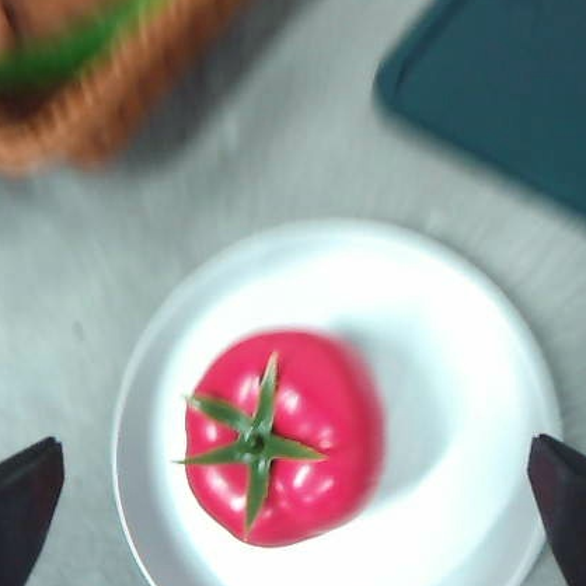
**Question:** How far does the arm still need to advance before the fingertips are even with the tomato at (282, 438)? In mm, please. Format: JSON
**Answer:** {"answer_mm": 80}

